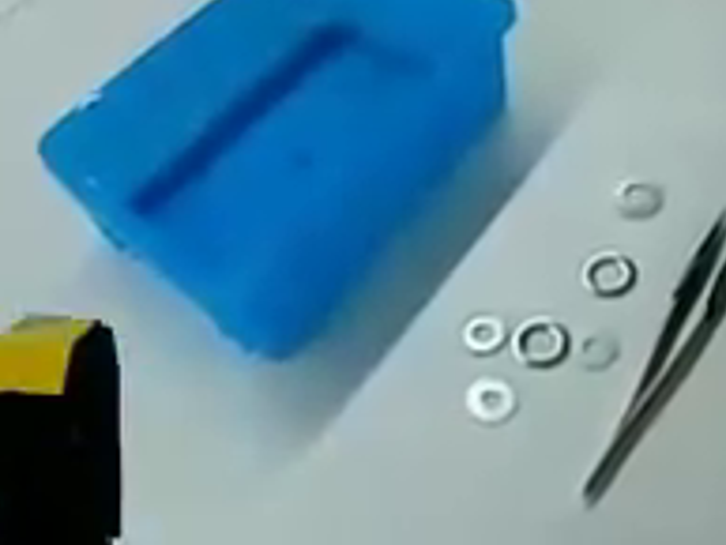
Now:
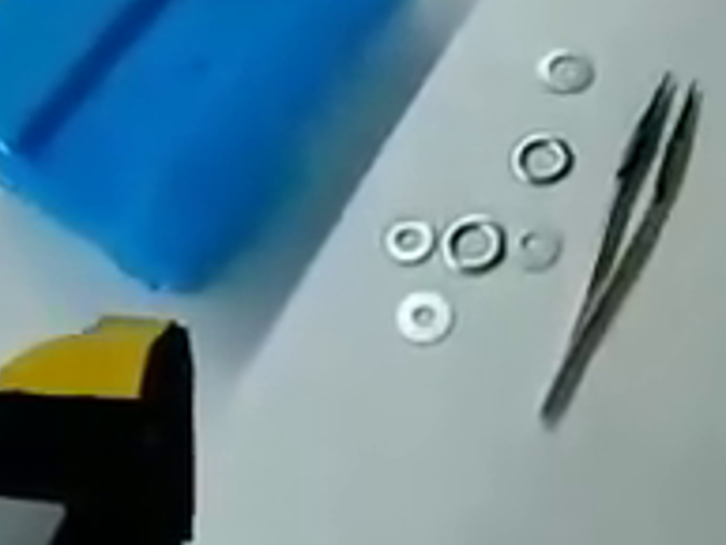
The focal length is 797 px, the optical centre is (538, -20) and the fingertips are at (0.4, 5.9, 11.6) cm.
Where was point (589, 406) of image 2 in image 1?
[629, 490]
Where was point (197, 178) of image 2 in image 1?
[298, 261]
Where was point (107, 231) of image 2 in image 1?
[211, 295]
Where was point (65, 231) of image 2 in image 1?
[172, 289]
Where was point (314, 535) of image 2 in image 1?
out of view
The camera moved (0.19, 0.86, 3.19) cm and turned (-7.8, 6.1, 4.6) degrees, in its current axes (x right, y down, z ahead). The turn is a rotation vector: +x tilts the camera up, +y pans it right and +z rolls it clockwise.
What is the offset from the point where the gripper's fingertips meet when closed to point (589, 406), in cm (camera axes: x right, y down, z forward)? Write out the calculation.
In image 1: (629, 490)
Lens distortion: too large to triangulate
Depth by eye: about 18.8 cm
Right of the camera: about 1.4 cm
Down from the camera: about 11.2 cm
From the fingertips = (right, down, depth) - fingertips = (1.4, 11.2, 18.8) - (0.4, 5.9, 11.6) = (1.0, 5.3, 7.2) cm
Between the fingers? no
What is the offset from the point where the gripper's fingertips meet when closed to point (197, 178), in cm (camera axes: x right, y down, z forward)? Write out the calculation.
In image 1: (298, 261)
Lens distortion: too large to triangulate
Depth by eye: about 20.0 cm
Right of the camera: about -9.4 cm
Down from the camera: about 5.4 cm
From the fingertips = (right, down, depth) - fingertips = (-9.4, 5.4, 20.0) - (0.4, 5.9, 11.6) = (-9.8, -0.5, 8.4) cm
Between the fingers? no
